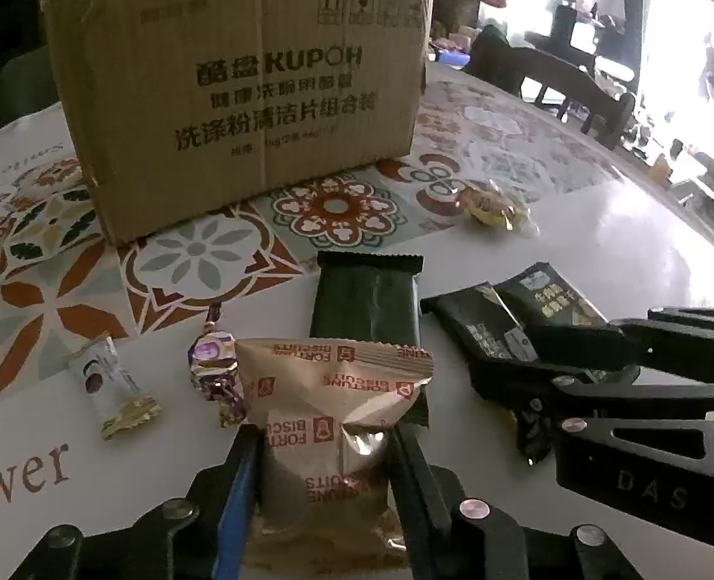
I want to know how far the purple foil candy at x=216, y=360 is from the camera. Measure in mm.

141 millimetres

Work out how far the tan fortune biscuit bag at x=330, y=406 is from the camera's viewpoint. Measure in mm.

107 millimetres

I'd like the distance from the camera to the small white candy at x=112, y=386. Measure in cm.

13.4 centimetres

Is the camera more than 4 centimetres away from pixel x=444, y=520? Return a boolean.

True

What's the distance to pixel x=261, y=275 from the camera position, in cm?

19.8 centimetres

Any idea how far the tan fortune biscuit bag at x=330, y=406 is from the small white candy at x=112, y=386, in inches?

3.7 inches

